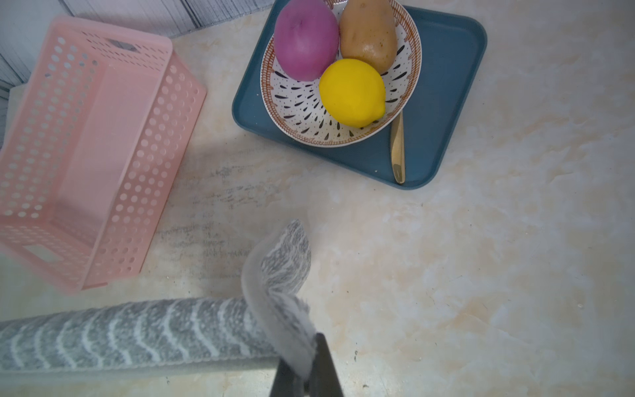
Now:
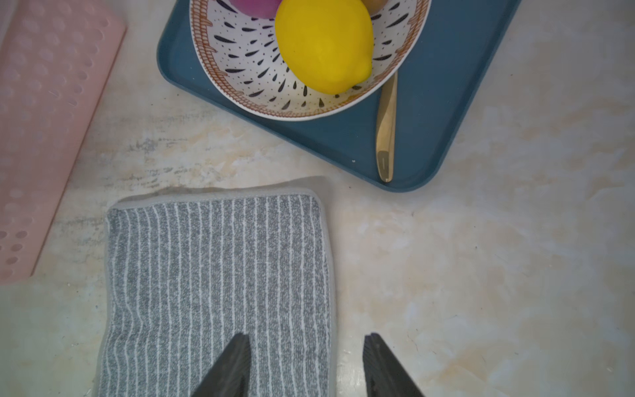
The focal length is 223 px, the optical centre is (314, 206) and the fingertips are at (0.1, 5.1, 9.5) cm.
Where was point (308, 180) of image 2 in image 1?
[343, 187]
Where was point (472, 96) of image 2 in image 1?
[456, 120]
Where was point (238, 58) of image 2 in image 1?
[290, 108]
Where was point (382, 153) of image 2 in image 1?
[396, 165]
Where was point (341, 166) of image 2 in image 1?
[367, 175]
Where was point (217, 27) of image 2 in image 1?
[276, 89]
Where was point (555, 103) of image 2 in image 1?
[516, 120]
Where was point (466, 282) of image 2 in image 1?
[466, 250]
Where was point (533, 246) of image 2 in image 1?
[513, 220]
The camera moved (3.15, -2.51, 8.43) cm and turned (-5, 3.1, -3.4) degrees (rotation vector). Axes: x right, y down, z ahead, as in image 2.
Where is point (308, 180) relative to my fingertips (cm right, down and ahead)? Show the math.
In image 1: (343, 187)
Lens distortion: small
Corrected for the turn = (343, 187) rotated by (5, -3.1, 3.4) degrees = (333, 169)
Disparity in x = 333 - 308 = 25 px
Pixels from centre = 333 - 314 = 19 px
Depth = (focal length * move right - pixels from centre * move ahead) / disparity = (223 * 3.15 - 19 * 8.43) / 25 = (702.45 - 160.17) / 25 = 542.28 / 25 = 21.7 cm
Right of the camera ≈ -0.5 cm
Down from the camera ≈ -2.4 cm
Offset = (right, down, depth) - fingertips = (-0.5, -2.4, 21.7) - (0.1, 5.1, 9.5) = (-0.6, -7.5, 12.2) cm
Between the fingers? no
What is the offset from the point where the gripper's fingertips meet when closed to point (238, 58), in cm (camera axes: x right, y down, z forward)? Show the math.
In image 1: (290, 108)
Lens distortion: small
Corrected for the turn = (290, 108) rotated by (5, -3.1, 3.4) degrees = (283, 81)
Disparity in x = 283 - 238 = 45 px
Pixels from centre = 283 - 314 = -31 px
Depth = (focal length * move right - pixels from centre * move ahead) / disparity = (223 * 3.15 - (-31) * 8.43) / 45 = (702.45 - (-261.33)) / 45 = 963.78 / 45 = 21.4 cm
Right of the camera ≈ -7.3 cm
Down from the camera ≈ -13.3 cm
Offset = (right, down, depth) - fingertips = (-7.3, -13.3, 21.4) - (0.1, 5.1, 9.5) = (-7.4, -18.4, 11.9) cm
Between the fingers? no
